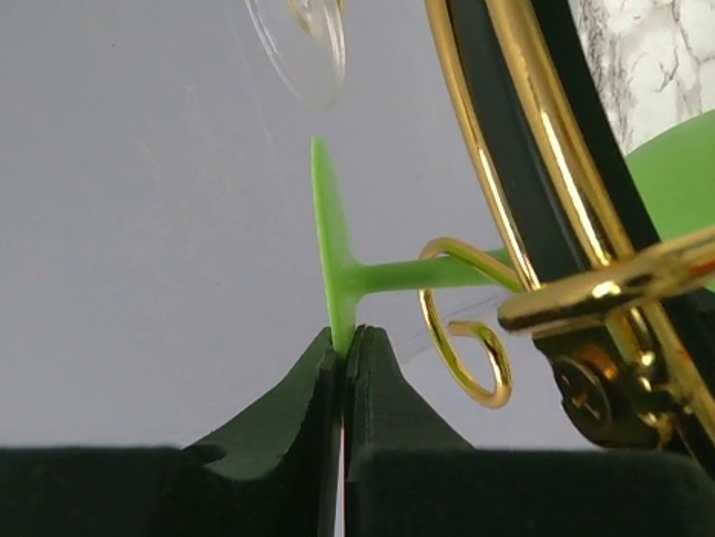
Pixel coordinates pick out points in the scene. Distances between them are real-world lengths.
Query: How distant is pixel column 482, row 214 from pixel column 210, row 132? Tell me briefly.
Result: Close to 286 mm.
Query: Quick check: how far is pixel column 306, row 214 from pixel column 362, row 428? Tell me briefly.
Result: Somewhere around 405 mm.
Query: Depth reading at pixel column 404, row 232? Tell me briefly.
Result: It's about 547 mm away.
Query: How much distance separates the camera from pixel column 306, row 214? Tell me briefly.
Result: Roughly 482 mm from the viewpoint.
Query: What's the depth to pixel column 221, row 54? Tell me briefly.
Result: About 379 mm.
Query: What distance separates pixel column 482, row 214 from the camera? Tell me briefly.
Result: Roughly 584 mm from the viewpoint.
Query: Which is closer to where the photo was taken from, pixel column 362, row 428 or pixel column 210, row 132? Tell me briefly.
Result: Pixel column 362, row 428, it seems.
